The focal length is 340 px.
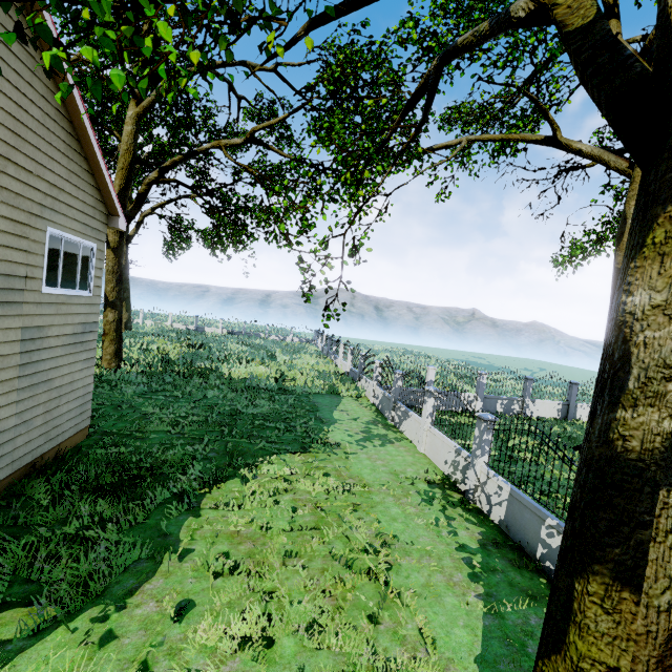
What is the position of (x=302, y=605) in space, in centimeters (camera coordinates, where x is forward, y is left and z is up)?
(502, 49, -403)

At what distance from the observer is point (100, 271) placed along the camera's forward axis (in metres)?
9.38

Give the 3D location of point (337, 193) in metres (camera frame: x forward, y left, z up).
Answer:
(8.82, -0.04, 3.73)

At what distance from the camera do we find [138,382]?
16281mm

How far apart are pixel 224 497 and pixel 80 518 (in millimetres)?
2626

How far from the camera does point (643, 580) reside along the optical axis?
85.5 inches

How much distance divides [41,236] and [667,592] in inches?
401

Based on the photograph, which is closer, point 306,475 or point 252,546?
point 252,546

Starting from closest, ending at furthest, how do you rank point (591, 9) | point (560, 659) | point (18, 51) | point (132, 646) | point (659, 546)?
point (659, 546) < point (560, 659) < point (591, 9) < point (132, 646) < point (18, 51)

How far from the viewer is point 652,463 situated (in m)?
2.21

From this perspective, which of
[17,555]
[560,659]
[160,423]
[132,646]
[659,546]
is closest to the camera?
[659,546]

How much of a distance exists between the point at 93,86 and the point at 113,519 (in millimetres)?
7043

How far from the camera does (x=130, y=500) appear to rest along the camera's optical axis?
6945 millimetres

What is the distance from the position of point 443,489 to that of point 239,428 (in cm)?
699

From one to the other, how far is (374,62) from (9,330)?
12.9 metres

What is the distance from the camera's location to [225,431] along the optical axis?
11.6 meters

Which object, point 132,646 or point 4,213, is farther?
point 4,213

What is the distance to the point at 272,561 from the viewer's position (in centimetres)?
561

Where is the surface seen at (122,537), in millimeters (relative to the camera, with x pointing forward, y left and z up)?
(5816, 3699, -3481)

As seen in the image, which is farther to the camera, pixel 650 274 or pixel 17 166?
pixel 17 166

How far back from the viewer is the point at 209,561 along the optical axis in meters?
5.71

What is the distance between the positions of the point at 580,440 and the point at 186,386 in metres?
19.2

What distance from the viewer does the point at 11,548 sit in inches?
214
